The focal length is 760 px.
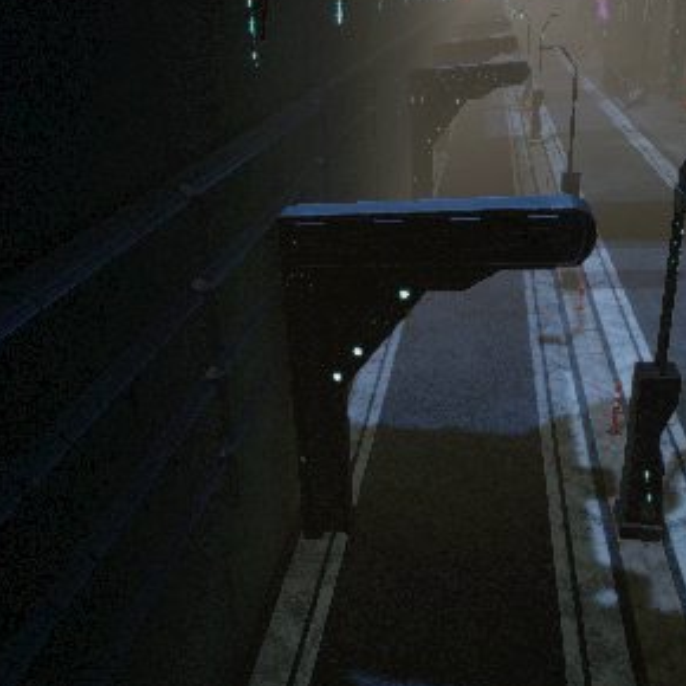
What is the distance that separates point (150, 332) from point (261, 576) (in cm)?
509

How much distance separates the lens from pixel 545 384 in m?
15.8

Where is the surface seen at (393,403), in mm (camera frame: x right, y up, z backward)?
(884, -1182, -15269)

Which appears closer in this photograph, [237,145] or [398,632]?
[237,145]

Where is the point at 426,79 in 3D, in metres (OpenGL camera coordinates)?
(2.54, 8.63, -25.68)

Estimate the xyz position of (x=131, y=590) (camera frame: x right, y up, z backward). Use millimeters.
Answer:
(-1631, -1893, -5592)

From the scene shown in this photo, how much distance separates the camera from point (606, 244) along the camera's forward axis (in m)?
23.6

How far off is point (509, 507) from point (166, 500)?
23.6ft

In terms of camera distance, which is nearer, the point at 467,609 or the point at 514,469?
the point at 467,609

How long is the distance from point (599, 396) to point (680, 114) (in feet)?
105

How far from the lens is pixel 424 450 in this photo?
13665mm

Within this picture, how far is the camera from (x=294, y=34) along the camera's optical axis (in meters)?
11.1

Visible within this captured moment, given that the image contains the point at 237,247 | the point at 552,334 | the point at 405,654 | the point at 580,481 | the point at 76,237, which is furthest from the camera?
the point at 552,334

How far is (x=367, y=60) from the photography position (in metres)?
18.8

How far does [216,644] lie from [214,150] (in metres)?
5.53

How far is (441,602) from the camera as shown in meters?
10.3

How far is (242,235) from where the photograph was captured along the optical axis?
865 cm

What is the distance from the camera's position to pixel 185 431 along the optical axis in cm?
665

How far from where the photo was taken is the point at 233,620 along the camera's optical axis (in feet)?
29.4

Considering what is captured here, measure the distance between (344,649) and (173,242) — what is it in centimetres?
584

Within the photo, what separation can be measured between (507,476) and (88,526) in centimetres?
911

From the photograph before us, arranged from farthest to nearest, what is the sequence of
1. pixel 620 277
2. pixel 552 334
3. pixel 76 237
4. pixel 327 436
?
1. pixel 620 277
2. pixel 552 334
3. pixel 327 436
4. pixel 76 237

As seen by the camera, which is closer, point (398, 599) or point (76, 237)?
point (76, 237)
